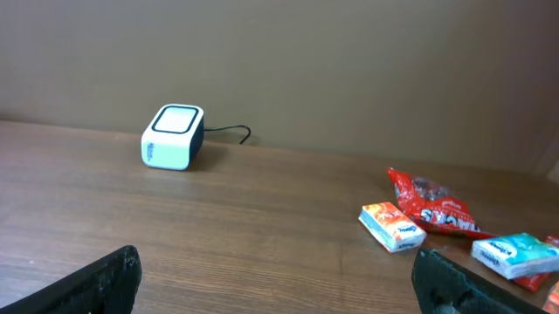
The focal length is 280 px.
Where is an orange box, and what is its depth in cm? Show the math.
Position in the image: (390, 227)
Edges: (378, 241), (402, 213)
Size in the image = sqrt((402 - 378)^2 + (241 - 213)^2) = 37 px
Actual size ≈ 5.1 cm
Distance from the camera = focal length * actual size / size in the image = 280 * 5.1 / 37 = 38.6 cm
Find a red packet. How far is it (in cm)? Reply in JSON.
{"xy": [428, 201], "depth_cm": 41.0}
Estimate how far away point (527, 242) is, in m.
0.354
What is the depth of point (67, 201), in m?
0.409
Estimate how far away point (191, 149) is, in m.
0.509
